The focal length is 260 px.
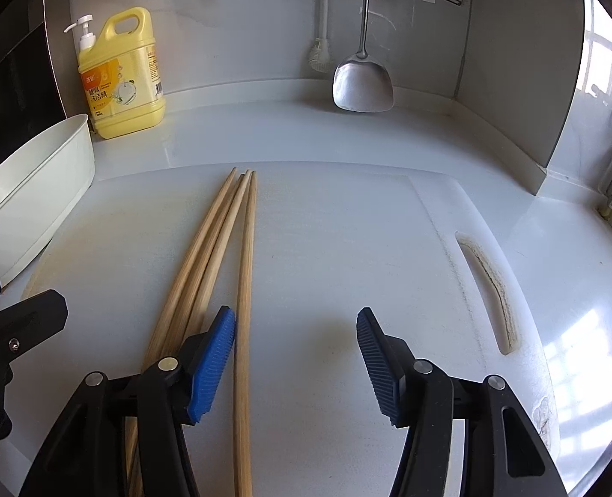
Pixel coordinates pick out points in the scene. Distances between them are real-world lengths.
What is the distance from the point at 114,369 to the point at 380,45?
1.765 ft

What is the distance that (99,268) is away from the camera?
14.4 centimetres

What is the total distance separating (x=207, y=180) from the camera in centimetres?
21.1

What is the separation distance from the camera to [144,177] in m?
0.22

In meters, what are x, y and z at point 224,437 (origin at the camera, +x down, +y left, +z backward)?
(0.081, 0.034, -0.088)

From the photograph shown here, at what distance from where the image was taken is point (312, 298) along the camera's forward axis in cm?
13.8

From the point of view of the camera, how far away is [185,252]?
155 millimetres

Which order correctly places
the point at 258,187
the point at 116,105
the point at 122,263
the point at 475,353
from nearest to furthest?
the point at 475,353 < the point at 122,263 < the point at 258,187 < the point at 116,105

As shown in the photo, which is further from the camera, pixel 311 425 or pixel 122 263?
pixel 122 263

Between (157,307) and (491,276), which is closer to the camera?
(157,307)

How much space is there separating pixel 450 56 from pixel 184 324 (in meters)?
0.58

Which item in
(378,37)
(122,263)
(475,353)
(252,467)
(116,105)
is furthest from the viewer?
(378,37)

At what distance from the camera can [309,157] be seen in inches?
10.04

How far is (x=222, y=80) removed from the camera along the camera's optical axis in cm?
37.8

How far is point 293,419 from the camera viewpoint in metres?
0.10

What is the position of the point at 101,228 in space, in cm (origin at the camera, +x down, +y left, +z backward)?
(-1.8, 17.0, -17.1)

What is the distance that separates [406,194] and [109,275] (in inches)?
9.21

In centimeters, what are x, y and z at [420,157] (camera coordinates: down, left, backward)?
(-10.7, -13.5, -27.6)

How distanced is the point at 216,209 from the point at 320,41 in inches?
14.13

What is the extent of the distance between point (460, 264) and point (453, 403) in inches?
4.72

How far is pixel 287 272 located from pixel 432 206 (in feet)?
0.44

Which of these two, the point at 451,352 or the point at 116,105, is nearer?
the point at 451,352

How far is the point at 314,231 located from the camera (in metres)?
0.17
